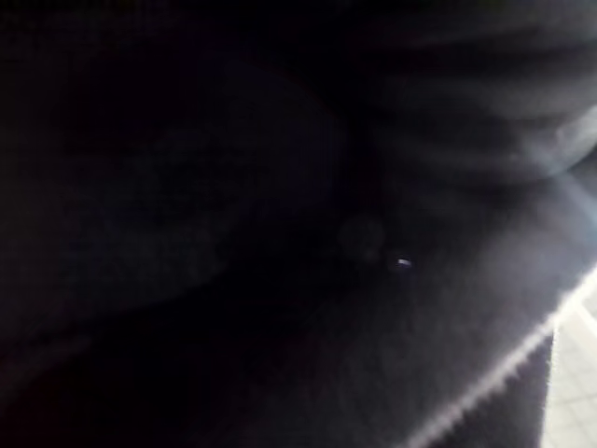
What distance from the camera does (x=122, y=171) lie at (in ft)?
0.20

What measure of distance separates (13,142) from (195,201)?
1.36 inches

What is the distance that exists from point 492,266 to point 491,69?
1.48 inches

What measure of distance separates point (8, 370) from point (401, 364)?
7.1cm

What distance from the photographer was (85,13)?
0.06 m

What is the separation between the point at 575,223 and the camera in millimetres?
62

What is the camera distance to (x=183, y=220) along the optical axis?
0.06m

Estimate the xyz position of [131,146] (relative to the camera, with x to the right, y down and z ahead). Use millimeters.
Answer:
(-38, -19, 61)

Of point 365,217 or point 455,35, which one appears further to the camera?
point 365,217

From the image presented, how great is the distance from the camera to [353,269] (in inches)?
2.47

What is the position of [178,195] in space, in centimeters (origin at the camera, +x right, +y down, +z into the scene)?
(-2.8, -0.8, 6.3)

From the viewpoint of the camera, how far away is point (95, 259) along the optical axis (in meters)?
0.06

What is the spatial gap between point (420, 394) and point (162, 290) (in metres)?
0.06

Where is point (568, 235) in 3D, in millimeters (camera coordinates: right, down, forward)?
(57, 0, 60)

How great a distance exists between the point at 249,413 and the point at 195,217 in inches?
1.59

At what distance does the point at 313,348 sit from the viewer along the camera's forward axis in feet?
0.18

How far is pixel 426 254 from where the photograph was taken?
0.06 meters

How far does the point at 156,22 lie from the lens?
0.197 ft

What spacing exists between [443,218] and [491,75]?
2.8 cm
